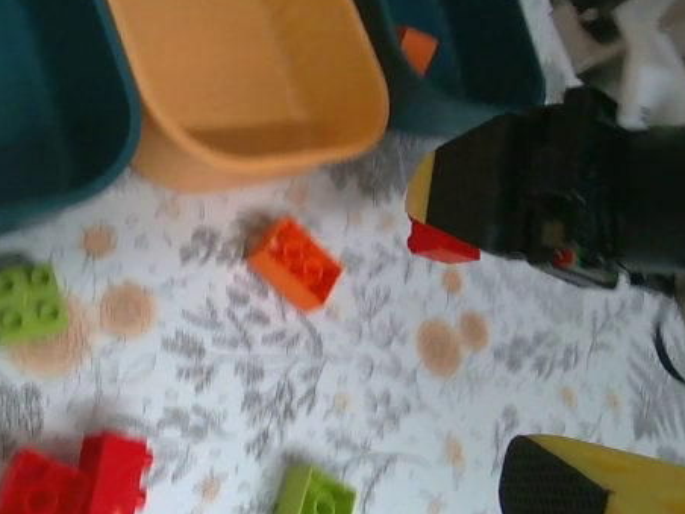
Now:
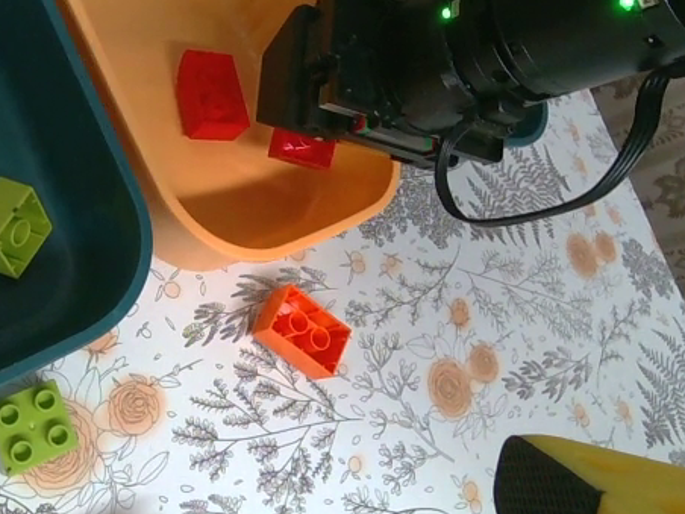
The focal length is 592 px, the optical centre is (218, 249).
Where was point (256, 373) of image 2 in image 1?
[248, 299]
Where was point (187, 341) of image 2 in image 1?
[182, 259]
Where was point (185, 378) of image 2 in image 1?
[178, 292]
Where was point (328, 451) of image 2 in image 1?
[313, 385]
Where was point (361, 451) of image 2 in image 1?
[346, 391]
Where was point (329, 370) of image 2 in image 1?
[320, 301]
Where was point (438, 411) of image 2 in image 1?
[426, 367]
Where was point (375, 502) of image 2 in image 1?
[357, 442]
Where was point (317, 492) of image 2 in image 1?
[300, 421]
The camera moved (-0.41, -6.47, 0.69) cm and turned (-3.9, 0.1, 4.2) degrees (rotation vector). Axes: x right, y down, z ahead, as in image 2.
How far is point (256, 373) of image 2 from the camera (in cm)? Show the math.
In image 1: (248, 299)
Lens distortion: small
With the camera's turn undone = (248, 299) rotated by (3.9, -0.1, -4.2) degrees = (249, 256)
Disparity in y = 256 - 373 = -117 px
Pixels from centre = 256 - 249 = 7 px
Depth = (focal length * move down - pixels from centre * move ahead) / disparity = (592 * (-6.47) - 7 * 0.69) / (-117) = (-3830.24 - 4.83) / (-117) = -3835.07 / (-117) = 32.8 cm
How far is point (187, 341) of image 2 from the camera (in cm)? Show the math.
In image 1: (182, 259)
Lens distortion: small
With the camera's turn undone = (182, 259) rotated by (3.9, -0.1, -4.2) degrees = (180, 221)
Disparity in y = 221 - 341 = -120 px
Pixels from centre = 221 - 249 = -28 px
Depth = (focal length * move down - pixels from centre * move ahead) / disparity = (592 * (-6.47) - (-28) * 0.69) / (-120) = (-3830.24 - (-19.32)) / (-120) = -3810.92 / (-120) = 31.8 cm
